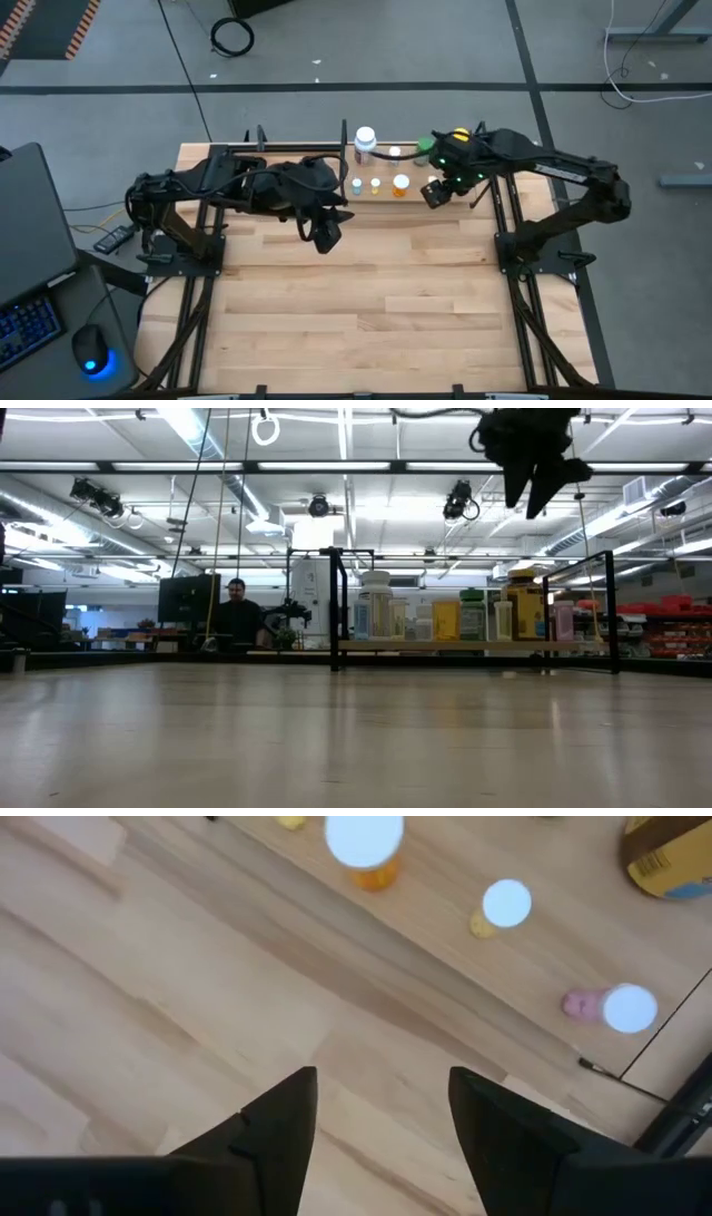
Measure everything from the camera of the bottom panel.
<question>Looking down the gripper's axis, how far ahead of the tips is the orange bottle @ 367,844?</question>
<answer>5.2 in</answer>
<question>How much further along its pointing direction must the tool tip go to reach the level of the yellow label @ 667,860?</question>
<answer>5.1 in</answer>
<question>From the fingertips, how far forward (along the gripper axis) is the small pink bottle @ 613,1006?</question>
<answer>3.7 in</answer>
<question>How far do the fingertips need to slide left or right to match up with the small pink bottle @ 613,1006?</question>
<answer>right by 5.4 in</answer>
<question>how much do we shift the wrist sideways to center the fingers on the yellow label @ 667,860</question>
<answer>right by 6.8 in</answer>
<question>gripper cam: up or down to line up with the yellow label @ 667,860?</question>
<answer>up</answer>
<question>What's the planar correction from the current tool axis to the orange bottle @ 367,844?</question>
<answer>left by 0.1 in, up by 3.1 in</answer>
